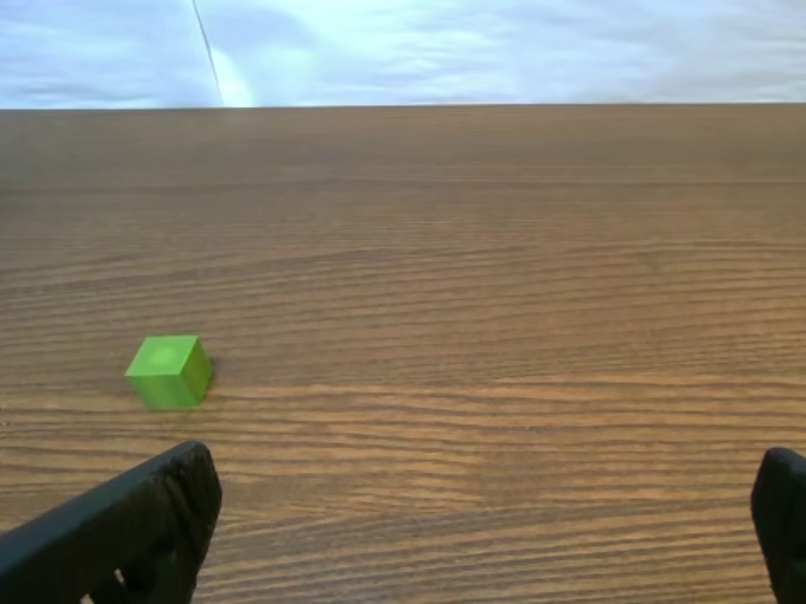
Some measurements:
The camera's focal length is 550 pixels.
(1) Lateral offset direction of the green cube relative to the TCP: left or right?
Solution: left
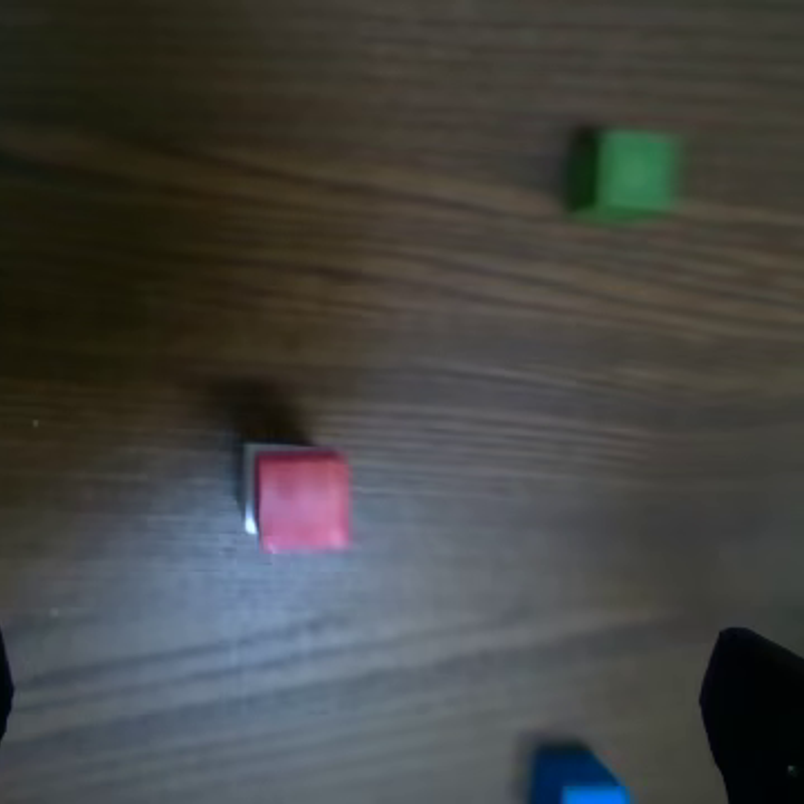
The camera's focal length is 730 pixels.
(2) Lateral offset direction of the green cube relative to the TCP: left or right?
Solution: right
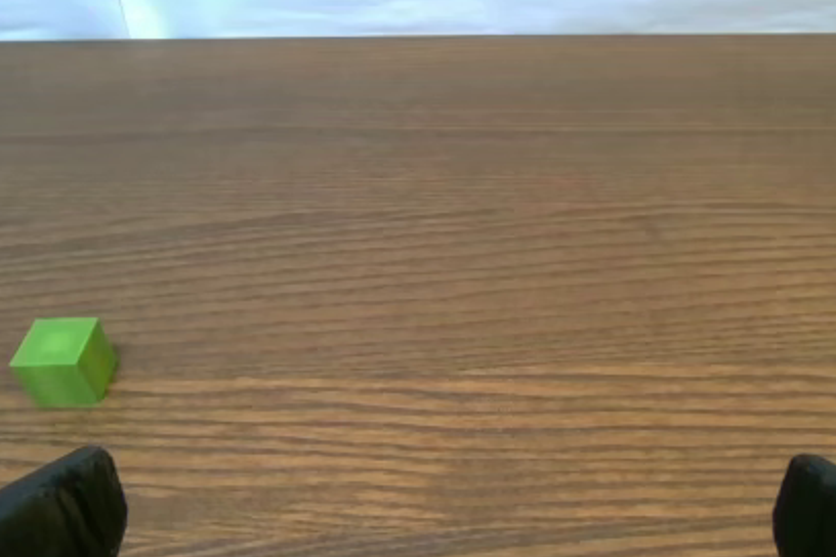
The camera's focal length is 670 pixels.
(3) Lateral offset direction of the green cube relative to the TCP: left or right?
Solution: left
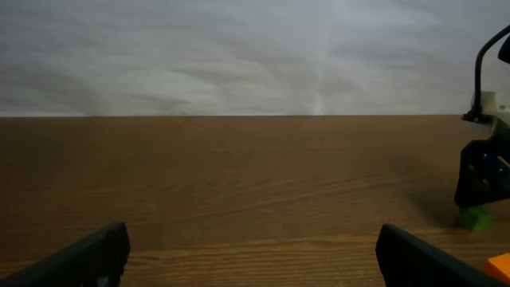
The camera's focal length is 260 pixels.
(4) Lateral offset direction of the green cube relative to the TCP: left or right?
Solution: right
